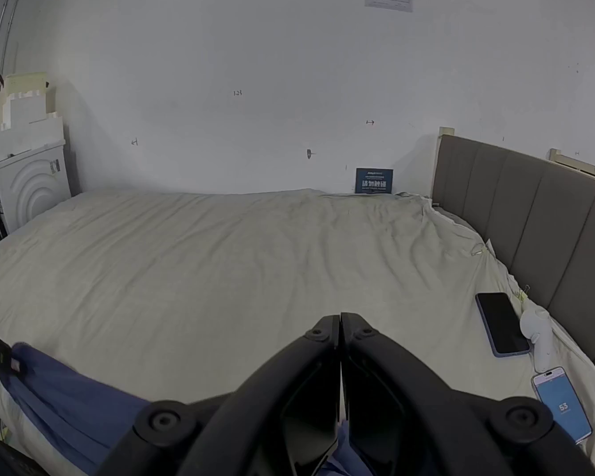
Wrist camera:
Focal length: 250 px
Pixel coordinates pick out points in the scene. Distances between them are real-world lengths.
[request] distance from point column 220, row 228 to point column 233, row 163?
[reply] 48.6 centimetres.
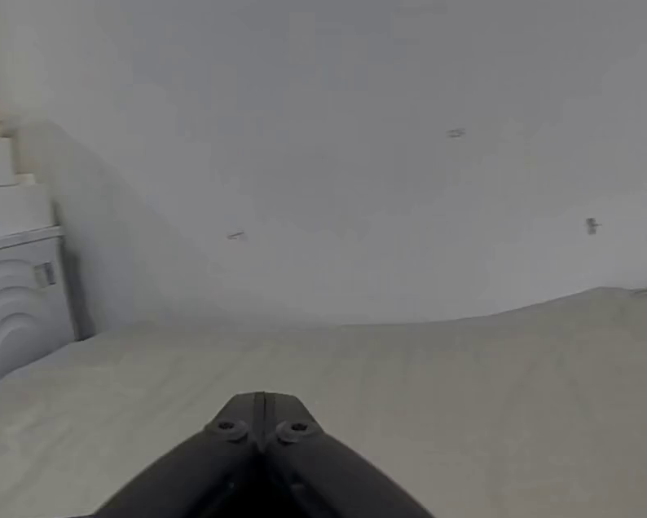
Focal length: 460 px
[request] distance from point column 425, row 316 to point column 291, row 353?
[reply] 40.5 centimetres.
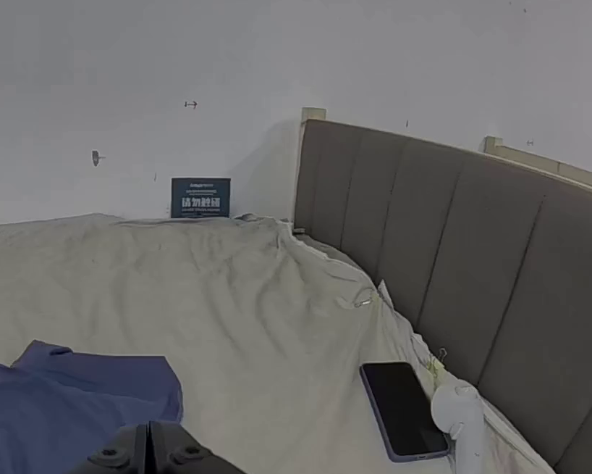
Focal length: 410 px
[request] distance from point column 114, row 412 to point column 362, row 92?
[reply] 120.2 centimetres.
